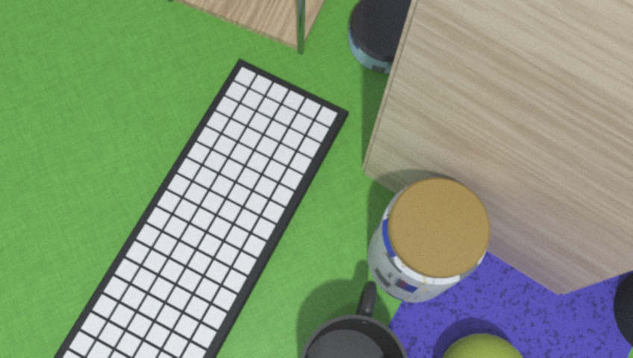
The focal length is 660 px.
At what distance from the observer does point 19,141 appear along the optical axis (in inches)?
26.73

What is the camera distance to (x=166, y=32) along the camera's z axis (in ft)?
2.367

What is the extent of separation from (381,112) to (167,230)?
244 millimetres

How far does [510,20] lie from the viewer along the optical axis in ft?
1.127

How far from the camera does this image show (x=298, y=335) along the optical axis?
2.062 feet

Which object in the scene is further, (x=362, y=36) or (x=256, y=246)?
(x=362, y=36)

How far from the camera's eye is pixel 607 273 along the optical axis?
1.761 ft

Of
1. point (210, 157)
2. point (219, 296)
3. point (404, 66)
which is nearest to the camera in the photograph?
point (404, 66)

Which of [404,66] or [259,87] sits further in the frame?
[259,87]

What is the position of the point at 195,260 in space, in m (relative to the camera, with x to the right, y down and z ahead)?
(-0.114, 0.078, 0.630)

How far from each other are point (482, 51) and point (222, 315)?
1.175 feet

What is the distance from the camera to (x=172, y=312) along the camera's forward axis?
615mm

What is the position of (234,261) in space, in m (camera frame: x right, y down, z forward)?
(-0.079, 0.079, 0.634)

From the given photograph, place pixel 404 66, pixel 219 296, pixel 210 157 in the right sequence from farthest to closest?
pixel 210 157 → pixel 219 296 → pixel 404 66

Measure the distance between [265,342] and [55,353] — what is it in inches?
7.51

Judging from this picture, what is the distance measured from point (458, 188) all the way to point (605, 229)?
0.112m

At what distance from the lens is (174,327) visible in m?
0.614

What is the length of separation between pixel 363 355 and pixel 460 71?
12.35 inches

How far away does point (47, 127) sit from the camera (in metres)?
0.685

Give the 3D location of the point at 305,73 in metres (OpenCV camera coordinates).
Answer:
(-0.012, -0.113, 0.712)

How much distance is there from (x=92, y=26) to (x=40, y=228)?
22.7 centimetres

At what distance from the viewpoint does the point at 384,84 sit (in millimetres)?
710

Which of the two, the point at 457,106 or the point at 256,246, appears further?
the point at 256,246
